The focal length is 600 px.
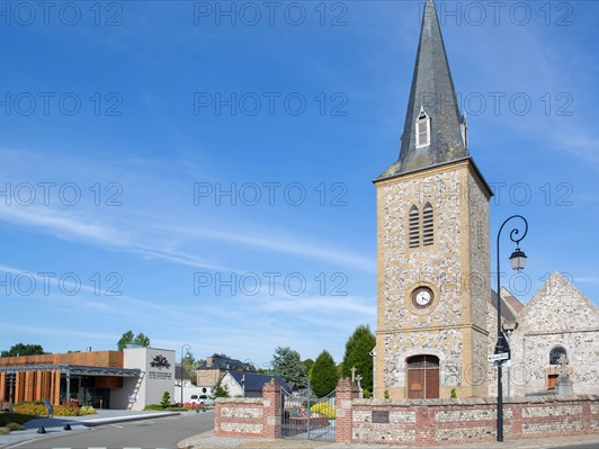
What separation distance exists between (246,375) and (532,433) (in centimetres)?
5025

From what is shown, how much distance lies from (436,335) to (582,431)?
26.4 ft

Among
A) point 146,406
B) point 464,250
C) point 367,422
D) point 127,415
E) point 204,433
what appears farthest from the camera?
point 146,406

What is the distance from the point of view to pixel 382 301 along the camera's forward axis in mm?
30485

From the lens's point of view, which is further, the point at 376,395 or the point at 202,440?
the point at 376,395

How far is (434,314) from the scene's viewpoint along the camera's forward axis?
28671mm

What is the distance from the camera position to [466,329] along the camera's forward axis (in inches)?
1076

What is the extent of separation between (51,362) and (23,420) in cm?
1968

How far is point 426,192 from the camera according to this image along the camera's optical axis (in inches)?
1198

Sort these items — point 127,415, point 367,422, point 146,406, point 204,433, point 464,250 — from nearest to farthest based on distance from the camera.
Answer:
1. point 367,422
2. point 204,433
3. point 464,250
4. point 127,415
5. point 146,406

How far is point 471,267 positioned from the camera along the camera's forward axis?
93.5 ft

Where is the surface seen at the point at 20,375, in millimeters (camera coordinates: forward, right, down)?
(47262, -21775, 11791)

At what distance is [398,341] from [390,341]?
42 centimetres

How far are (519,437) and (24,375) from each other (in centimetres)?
3980

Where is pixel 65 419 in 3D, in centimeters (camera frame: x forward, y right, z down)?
(3401, -1314, 1096)

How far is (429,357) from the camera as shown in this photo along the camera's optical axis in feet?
93.2

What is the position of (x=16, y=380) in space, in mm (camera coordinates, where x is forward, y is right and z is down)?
(47703, -22333, 12345)

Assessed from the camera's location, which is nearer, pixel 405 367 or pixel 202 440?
pixel 202 440

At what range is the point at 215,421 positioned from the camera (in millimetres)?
23010

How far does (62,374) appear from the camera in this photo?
1824 inches

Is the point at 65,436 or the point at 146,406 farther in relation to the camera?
the point at 146,406

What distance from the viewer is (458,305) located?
27.9 m

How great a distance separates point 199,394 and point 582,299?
45775mm
